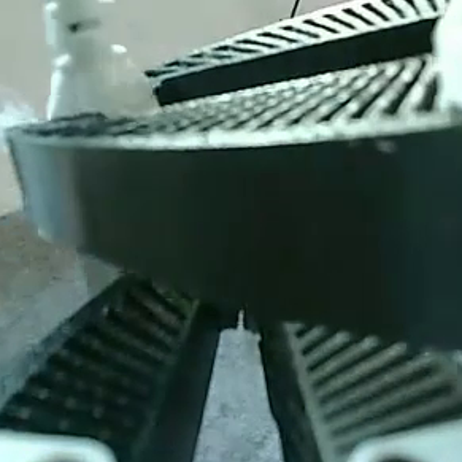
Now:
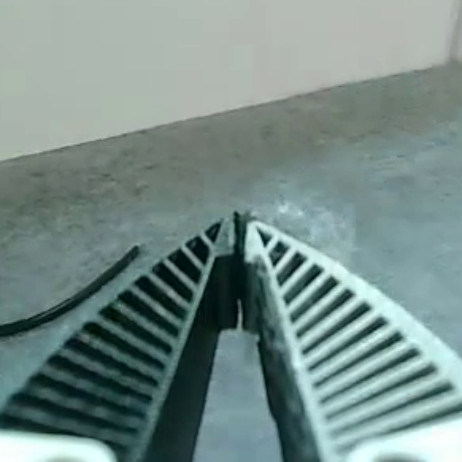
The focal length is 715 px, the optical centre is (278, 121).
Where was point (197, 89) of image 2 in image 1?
out of view
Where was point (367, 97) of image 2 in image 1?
hidden
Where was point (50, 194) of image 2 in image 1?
out of view
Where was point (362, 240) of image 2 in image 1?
hidden
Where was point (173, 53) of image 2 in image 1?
out of view
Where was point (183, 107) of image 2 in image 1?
out of view
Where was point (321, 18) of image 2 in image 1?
hidden
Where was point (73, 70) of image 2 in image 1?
out of view
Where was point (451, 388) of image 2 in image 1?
on the gripper
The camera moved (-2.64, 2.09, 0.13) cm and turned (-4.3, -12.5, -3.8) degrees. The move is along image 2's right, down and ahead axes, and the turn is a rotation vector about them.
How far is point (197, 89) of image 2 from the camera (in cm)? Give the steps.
Same point in image 1: out of view, so can't triangulate
Depth by eye ≈ 54.8 cm
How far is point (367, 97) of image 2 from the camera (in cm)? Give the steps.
Same point in image 1: hidden, so can't triangulate
Depth by eye ≈ 63.3 cm
